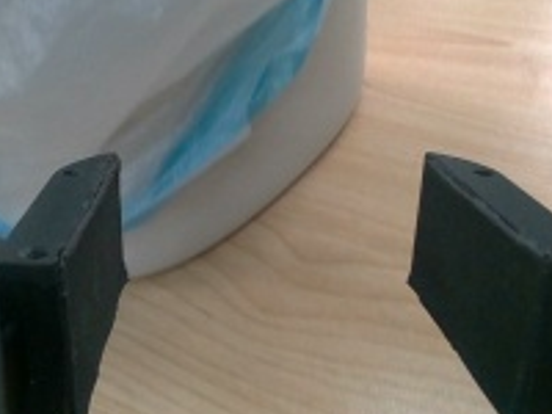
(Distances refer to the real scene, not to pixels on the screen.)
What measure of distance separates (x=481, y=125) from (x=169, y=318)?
0.150 meters

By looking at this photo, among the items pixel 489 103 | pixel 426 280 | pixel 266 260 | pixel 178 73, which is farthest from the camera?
pixel 489 103

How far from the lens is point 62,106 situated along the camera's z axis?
0.440ft

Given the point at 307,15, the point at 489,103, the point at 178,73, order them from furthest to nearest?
1. the point at 489,103
2. the point at 307,15
3. the point at 178,73

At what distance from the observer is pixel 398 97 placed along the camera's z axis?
275 mm

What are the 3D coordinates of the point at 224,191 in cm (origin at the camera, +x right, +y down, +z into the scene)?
(-1.8, -0.5, 20.7)

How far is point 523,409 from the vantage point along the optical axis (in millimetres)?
79

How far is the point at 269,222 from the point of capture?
231 mm

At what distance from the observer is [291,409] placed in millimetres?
180

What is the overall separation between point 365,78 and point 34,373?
0.245 meters

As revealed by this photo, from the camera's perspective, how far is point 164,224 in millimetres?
197

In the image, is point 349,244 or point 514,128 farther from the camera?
point 514,128

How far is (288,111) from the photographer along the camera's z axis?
21.1 centimetres

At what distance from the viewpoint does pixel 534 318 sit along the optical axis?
0.074 meters

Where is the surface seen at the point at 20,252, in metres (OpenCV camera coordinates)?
(-0.030, 0.005, 0.069)

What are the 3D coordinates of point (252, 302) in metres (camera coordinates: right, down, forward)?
(-0.009, 0.032, 0.207)

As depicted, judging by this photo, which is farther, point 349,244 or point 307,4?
point 349,244

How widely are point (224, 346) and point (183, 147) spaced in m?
0.067

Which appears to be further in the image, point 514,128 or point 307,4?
point 514,128

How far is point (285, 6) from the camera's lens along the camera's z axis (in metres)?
0.168

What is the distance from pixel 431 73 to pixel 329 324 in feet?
0.474

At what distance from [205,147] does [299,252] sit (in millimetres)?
64

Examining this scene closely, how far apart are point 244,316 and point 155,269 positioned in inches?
1.42
